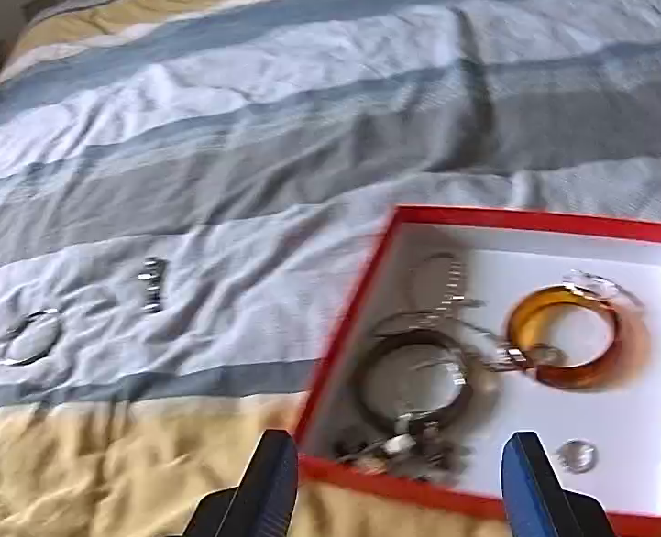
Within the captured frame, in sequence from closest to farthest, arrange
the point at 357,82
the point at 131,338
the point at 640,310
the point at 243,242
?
the point at 640,310 < the point at 131,338 < the point at 243,242 < the point at 357,82

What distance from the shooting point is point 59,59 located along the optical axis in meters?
1.357

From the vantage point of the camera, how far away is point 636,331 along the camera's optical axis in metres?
0.317

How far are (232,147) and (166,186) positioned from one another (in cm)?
8.8

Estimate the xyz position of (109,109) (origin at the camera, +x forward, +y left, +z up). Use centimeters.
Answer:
(91.0, 39.0, 27.8)

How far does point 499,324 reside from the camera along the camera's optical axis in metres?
0.354

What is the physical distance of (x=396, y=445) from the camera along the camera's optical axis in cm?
30.2

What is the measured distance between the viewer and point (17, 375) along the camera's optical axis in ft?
1.469

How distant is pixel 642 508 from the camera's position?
9.46 inches

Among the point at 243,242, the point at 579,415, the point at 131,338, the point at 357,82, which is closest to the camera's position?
the point at 579,415

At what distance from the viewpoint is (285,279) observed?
0.439 metres

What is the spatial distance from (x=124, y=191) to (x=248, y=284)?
280mm

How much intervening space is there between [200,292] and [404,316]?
0.180 m

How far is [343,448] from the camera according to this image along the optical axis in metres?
0.319

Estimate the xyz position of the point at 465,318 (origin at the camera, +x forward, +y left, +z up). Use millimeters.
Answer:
(365, -89, -33)

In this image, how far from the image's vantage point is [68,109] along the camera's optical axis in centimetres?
101.1

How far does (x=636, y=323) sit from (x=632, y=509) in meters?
0.127

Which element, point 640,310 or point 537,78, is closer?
point 640,310

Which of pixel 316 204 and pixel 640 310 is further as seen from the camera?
pixel 316 204

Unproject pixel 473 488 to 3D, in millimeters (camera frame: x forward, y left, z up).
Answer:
(282, -75, -119)

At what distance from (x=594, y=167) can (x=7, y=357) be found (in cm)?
55.8

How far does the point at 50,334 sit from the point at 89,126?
1.711 feet

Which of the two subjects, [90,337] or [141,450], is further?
[90,337]
